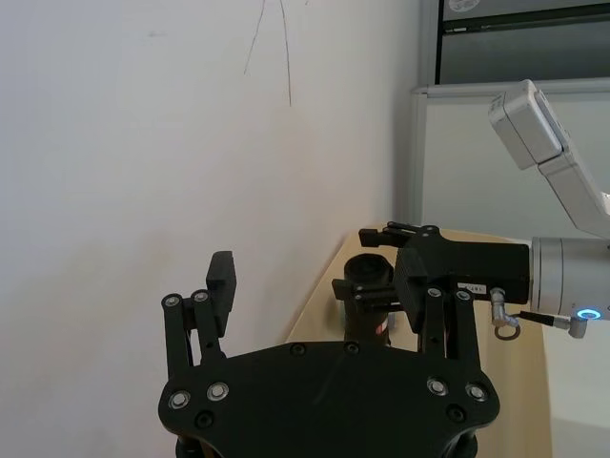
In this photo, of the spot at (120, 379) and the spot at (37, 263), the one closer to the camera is the spot at (37, 263).
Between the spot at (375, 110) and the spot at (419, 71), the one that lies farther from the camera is the spot at (419, 71).
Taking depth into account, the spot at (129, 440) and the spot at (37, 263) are 138 millimeters apart.
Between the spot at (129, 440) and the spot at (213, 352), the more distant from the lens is the spot at (129, 440).
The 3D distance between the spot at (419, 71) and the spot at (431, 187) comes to 342 millimeters.
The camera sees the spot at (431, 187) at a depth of 903 millimeters.
